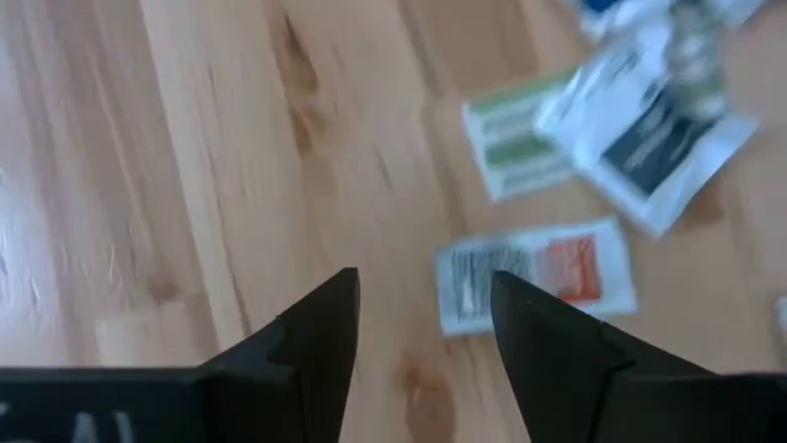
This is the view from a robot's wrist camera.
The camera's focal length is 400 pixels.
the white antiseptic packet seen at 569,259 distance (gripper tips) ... 0.05 meters.
